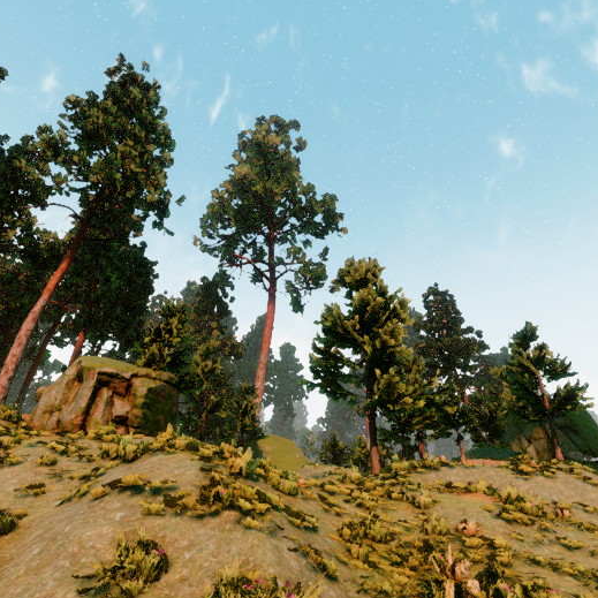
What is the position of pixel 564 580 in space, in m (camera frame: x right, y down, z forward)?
(4.38, 4.67, 6.55)

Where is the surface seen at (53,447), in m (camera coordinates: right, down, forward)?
(-5.80, 3.48, 8.39)

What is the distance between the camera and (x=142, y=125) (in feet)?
97.6

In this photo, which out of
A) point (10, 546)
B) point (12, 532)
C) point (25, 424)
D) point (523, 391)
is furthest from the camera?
point (523, 391)

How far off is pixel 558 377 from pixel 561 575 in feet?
43.3

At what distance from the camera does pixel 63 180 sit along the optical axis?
75.9ft

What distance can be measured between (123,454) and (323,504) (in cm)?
458

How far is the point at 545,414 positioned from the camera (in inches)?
663

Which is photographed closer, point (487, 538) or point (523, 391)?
point (487, 538)

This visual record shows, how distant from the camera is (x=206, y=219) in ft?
174

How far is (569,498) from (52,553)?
13.2m

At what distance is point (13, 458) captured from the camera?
786cm

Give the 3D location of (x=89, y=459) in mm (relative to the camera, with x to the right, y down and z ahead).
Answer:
(-4792, 3630, 8172)

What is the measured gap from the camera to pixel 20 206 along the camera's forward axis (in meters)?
29.4

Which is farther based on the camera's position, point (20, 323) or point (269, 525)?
point (20, 323)

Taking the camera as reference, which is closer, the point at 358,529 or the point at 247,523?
the point at 247,523

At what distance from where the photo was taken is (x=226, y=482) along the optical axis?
674 cm

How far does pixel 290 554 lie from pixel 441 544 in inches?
156

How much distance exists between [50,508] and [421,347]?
168 feet

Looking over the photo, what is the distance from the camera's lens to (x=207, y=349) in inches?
1794

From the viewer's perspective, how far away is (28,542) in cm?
519

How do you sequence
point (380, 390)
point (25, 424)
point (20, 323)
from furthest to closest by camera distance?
1. point (20, 323)
2. point (380, 390)
3. point (25, 424)

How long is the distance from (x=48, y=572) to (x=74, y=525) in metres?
0.81
